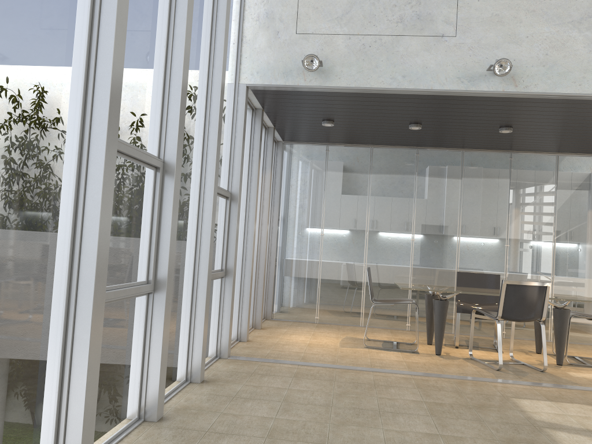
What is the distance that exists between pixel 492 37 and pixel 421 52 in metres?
0.67

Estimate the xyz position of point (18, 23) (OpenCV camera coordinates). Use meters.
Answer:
(-1.00, -0.71, 1.84)

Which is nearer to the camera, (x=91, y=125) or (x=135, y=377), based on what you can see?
(x=91, y=125)

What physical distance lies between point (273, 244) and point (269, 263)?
292 millimetres

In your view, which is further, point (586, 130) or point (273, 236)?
point (273, 236)

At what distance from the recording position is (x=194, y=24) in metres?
3.76

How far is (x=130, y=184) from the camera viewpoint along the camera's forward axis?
2.84 m

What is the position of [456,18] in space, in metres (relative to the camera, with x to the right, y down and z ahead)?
(1.53, -1.94, 4.90)

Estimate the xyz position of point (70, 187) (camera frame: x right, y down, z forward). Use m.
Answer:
(-0.99, -0.15, 2.24)

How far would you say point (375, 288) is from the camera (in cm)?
757

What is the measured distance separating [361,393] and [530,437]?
1238mm

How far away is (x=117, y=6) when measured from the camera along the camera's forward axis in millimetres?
2332

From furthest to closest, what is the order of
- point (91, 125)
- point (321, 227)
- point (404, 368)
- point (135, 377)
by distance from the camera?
point (321, 227) > point (404, 368) > point (135, 377) > point (91, 125)

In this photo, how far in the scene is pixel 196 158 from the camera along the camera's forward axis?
13.1 feet

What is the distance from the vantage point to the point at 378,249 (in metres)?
7.59

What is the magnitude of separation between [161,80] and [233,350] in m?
3.12

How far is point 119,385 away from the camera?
286 cm

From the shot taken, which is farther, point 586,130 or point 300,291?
point 300,291

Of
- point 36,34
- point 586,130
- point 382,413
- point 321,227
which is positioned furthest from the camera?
point 321,227

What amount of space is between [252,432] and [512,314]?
330 cm

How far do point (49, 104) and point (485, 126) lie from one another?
5241mm

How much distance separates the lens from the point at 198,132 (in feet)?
13.1

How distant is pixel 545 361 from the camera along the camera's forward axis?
523cm
